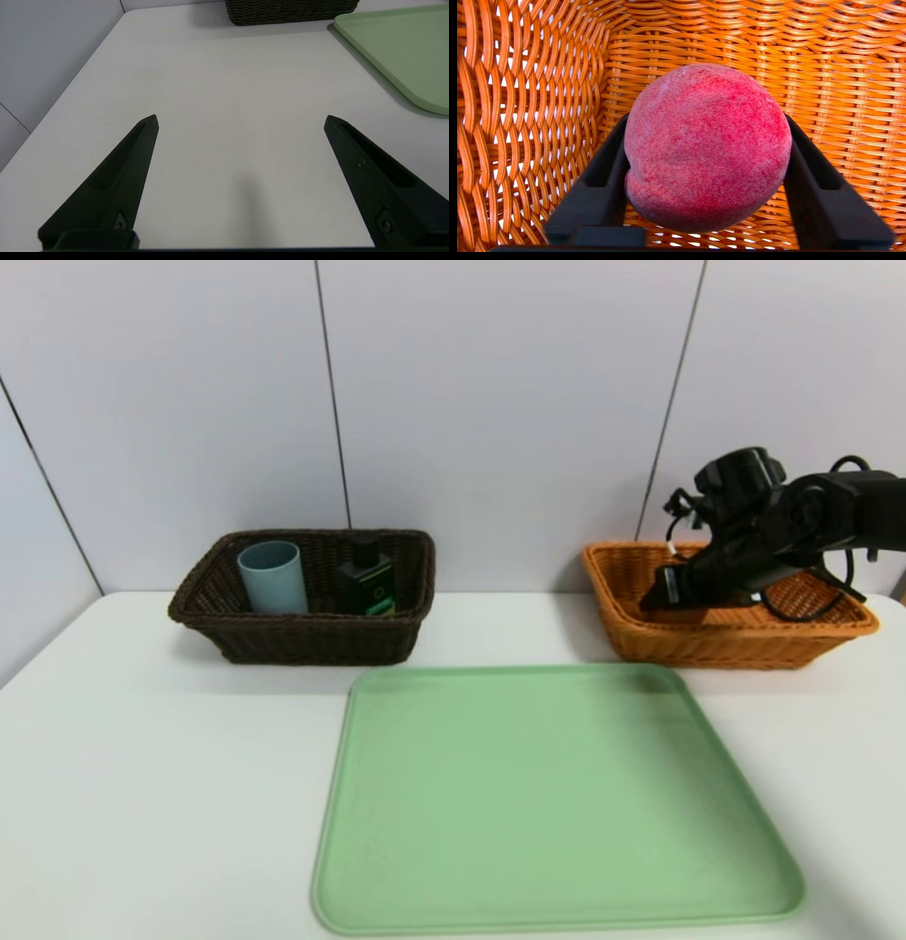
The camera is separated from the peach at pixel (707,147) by 74 millimetres.
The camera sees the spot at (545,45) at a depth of 116 millimetres.
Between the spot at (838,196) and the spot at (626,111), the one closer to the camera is the spot at (838,196).
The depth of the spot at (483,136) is 93 millimetres.
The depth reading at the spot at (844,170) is 159 millimetres.
